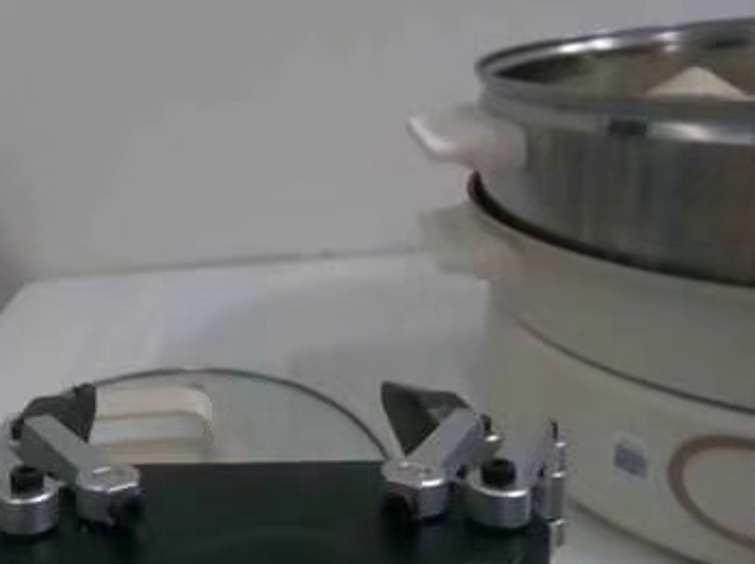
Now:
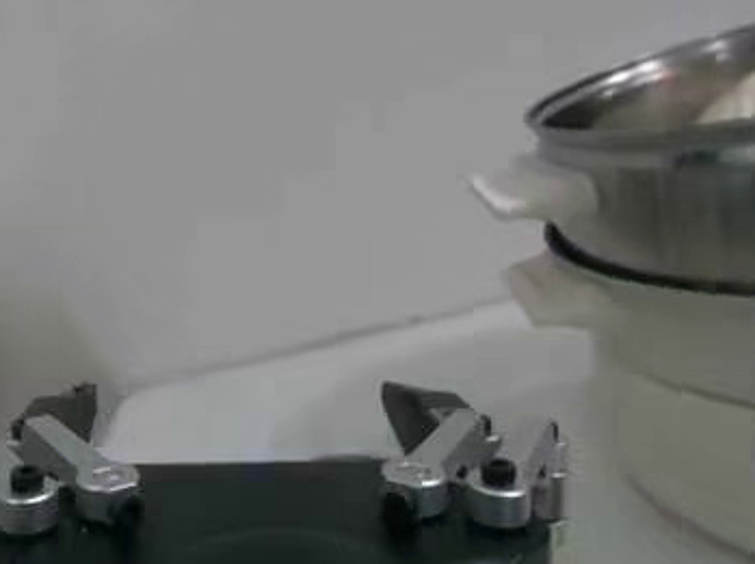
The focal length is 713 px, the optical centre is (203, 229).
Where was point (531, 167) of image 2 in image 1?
[470, 115]
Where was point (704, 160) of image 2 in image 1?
[634, 132]
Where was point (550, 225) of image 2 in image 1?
[475, 176]
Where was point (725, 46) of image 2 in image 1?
[676, 38]
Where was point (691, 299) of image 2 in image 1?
[591, 265]
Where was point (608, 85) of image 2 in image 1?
[561, 53]
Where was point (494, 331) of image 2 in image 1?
[397, 277]
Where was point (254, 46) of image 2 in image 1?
out of view
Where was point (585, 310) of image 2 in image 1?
[490, 262]
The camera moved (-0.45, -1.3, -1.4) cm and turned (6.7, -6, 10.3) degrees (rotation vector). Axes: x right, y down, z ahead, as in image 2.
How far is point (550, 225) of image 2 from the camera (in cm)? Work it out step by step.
In image 1: (475, 176)
Lens distortion: small
With the camera's turn undone = (475, 176) rotated by (-6.7, 6, -10.3) degrees = (555, 202)
Parallax in y = 202 − 225 = -23 px
Pixels from centre = 202 − 229 = -27 px
Depth = (focal length × move down − pixels from centre × move ahead) / parallax = (713 × (-1.3) − (-27) × (-1.4)) / (-23) = (-926.9 − 37.8) / (-23) = -964.7 / (-23) = 41.9 cm
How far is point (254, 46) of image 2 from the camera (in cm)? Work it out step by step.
In image 1: out of view, so can't triangulate
Depth ≈ 68.7 cm
